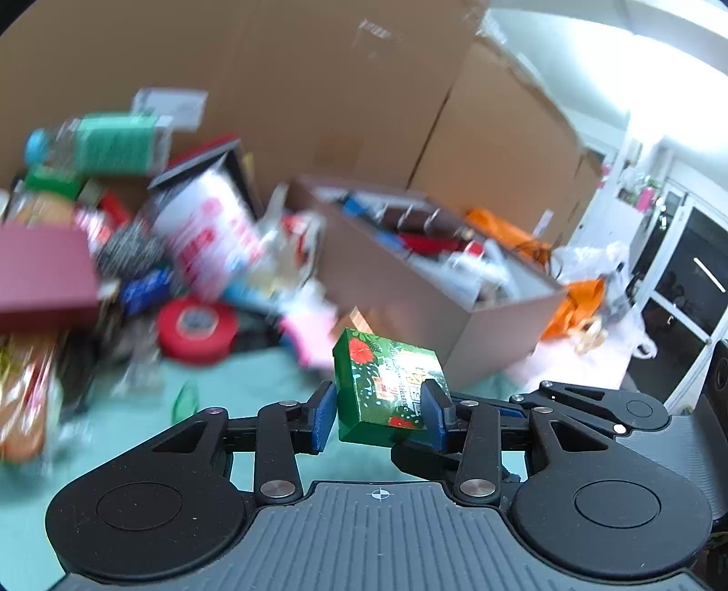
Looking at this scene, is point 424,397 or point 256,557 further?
point 424,397

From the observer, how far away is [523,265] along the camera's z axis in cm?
46.9

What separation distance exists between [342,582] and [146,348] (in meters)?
0.258

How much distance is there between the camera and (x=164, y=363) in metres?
0.235

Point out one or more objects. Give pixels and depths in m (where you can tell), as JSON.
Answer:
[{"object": "maroon box", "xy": [43, 273]}, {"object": "brown cardboard bin", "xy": [437, 291], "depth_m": 0.266}, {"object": "red tape roll", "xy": [198, 325], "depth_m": 0.267}, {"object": "green bottle", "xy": [114, 143], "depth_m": 0.203}, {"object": "orange bag", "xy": [576, 305]}]

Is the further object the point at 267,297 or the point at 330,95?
the point at 330,95

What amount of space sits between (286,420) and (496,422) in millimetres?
60

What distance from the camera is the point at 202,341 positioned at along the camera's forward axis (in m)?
0.255

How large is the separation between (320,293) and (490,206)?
52.2 cm

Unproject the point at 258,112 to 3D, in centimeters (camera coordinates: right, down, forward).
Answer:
(-13.7, -22.5, 32.7)

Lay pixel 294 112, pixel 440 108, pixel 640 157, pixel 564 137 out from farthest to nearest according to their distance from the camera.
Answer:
pixel 640 157
pixel 564 137
pixel 440 108
pixel 294 112

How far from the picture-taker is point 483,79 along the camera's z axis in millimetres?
487

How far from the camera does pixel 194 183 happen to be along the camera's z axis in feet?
0.856

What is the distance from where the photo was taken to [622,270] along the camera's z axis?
702mm

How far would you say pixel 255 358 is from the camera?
0.287m

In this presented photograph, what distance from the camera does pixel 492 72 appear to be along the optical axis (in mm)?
488

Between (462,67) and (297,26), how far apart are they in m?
0.297

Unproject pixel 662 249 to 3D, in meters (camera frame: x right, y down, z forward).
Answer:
(2.348, -0.489, 2.033)
